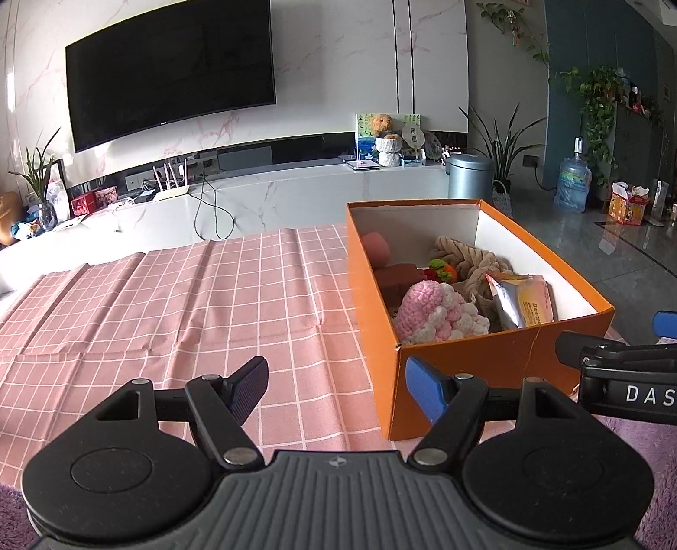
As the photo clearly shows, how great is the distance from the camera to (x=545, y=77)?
5.486 feet

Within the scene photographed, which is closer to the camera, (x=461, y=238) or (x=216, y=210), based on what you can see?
(x=461, y=238)

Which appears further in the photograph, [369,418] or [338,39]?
[338,39]

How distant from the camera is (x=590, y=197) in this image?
204.4 cm

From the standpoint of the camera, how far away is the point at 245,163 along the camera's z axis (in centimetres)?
167.8

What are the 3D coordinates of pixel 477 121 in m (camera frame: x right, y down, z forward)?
(0.891, -0.999, 1.779)

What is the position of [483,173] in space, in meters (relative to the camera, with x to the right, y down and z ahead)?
(0.722, -0.511, 1.442)

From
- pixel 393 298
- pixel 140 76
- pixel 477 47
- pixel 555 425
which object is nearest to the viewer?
pixel 555 425

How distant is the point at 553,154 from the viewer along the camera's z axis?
197.3 cm

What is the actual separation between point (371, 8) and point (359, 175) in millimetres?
1019

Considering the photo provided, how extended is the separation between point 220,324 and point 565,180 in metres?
2.544

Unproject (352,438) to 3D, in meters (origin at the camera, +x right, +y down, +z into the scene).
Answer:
(0.013, 0.143, 0.259)

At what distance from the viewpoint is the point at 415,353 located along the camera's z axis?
0.642 feet

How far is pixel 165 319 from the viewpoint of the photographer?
0.416 metres

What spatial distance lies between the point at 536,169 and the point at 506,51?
36.70 inches

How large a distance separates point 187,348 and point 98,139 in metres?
1.678

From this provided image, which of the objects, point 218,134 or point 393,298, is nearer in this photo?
point 393,298

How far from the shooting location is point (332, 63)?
1.483 meters

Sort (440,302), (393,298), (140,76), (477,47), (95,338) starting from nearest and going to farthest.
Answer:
(440,302) → (393,298) → (95,338) → (140,76) → (477,47)

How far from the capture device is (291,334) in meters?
0.384

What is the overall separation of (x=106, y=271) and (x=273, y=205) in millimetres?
1071

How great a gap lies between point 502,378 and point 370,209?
0.960ft

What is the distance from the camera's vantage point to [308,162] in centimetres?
174.7
